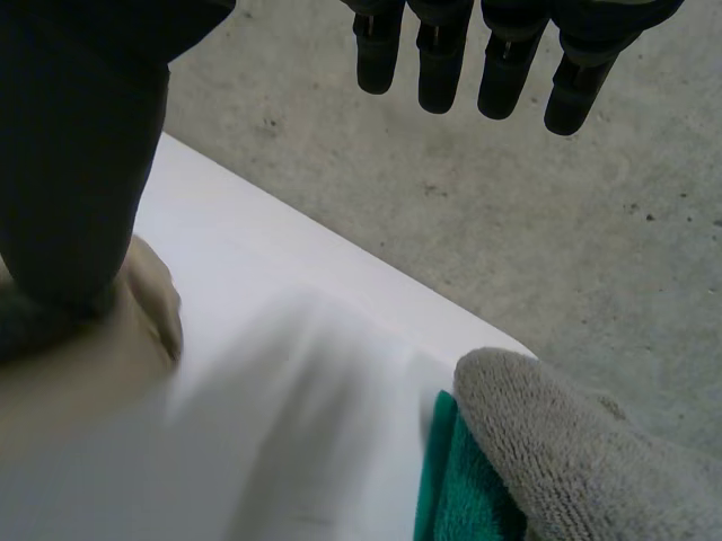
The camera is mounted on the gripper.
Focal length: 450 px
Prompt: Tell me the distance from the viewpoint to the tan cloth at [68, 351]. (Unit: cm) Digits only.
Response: 20.4

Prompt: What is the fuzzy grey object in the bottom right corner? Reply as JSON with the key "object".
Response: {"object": "towel"}

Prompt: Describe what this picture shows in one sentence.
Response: Black robot fingers hang over a white surface with folded or bunched cloths on it, next to a grey speckled floor.

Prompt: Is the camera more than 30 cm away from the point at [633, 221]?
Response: yep

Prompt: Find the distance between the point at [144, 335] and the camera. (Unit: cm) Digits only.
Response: 23.7

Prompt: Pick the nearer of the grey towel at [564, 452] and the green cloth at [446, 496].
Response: grey towel

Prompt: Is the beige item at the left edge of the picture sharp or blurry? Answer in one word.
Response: Blurry

